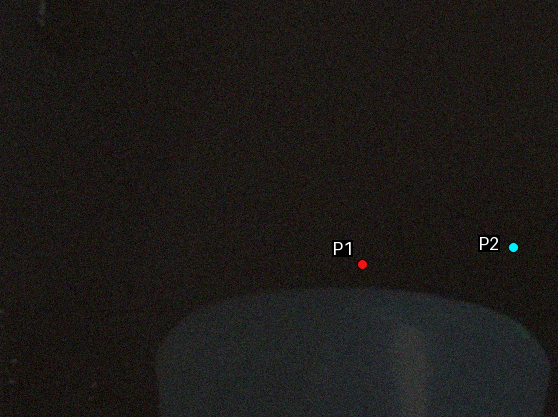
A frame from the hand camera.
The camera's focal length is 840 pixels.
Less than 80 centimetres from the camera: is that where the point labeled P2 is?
yes
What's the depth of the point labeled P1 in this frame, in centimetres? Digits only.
37.0
